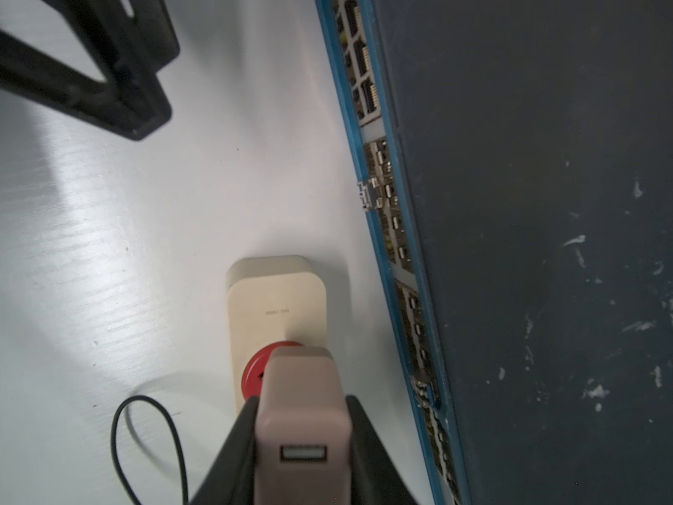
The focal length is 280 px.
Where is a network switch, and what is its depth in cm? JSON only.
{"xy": [559, 219], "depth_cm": 12.5}
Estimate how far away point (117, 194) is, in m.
0.134
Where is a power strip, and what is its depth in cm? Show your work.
Pixel: (275, 297)
Edges: (229, 336), (326, 328)
Apparent size = sqrt((326 - 229)^2 + (336 - 328)^2) = 97 px
Physical size ≈ 4.4 cm
Distance from the camera = focal length * physical size / apparent size = 280 * 4.4 / 97 = 12.7 cm
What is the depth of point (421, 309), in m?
0.135
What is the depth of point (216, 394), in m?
0.160
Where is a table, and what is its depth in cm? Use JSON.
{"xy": [79, 262], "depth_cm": 13.7}
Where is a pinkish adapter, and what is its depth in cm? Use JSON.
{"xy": [302, 428], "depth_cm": 7.3}
